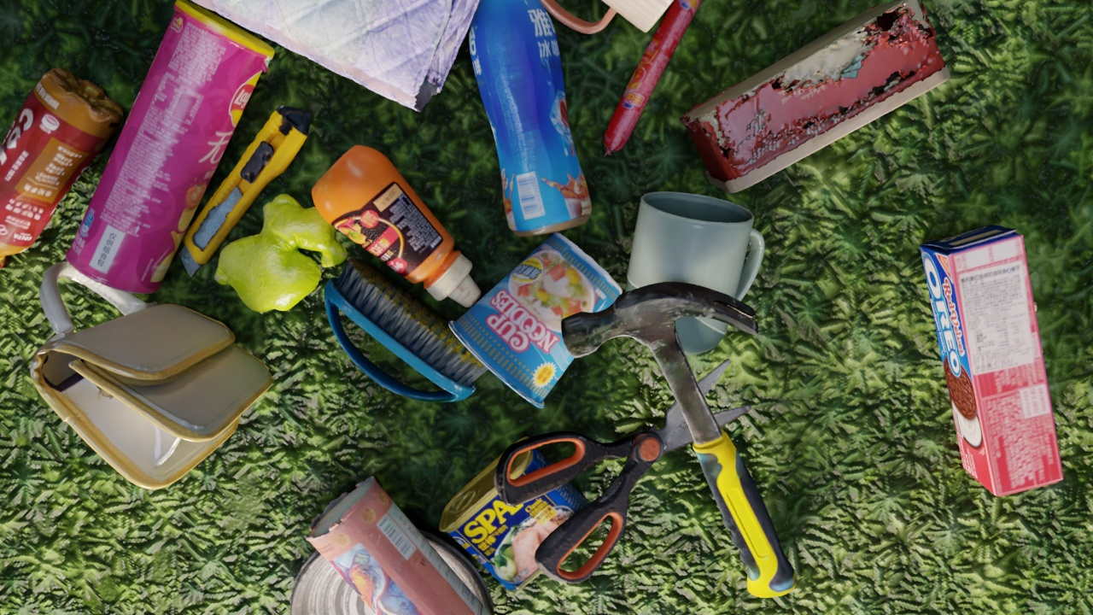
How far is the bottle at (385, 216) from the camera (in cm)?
60.5
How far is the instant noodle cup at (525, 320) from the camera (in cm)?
60.1
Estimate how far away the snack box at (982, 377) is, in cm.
62.0
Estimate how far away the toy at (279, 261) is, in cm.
62.1
